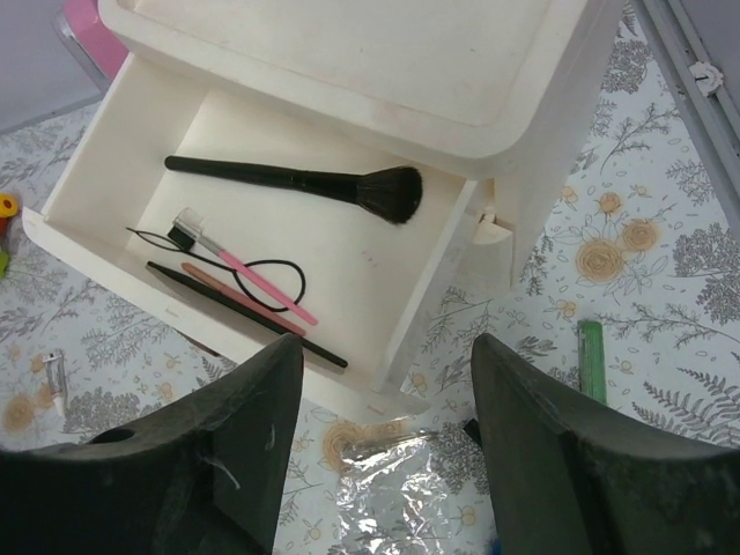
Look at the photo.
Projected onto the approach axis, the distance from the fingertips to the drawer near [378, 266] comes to 12.5cm.
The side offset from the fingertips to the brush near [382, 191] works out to 0.3cm to the left.
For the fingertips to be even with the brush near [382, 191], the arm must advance 15.6cm.
